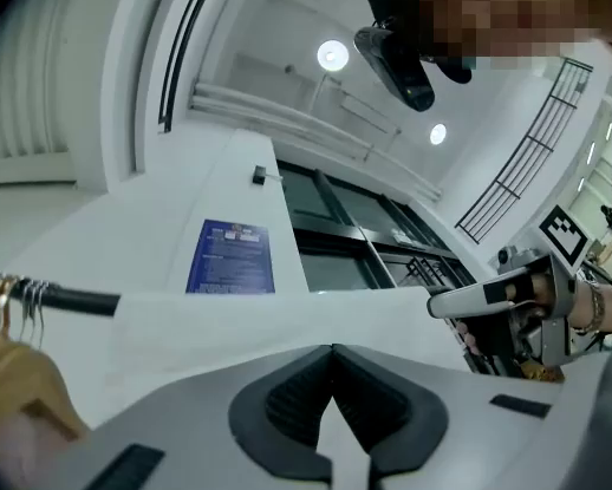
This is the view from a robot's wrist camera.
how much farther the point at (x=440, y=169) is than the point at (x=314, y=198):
1.39 m
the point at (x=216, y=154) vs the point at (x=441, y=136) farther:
The point at (x=441, y=136)
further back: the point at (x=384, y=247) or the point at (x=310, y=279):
The point at (x=384, y=247)
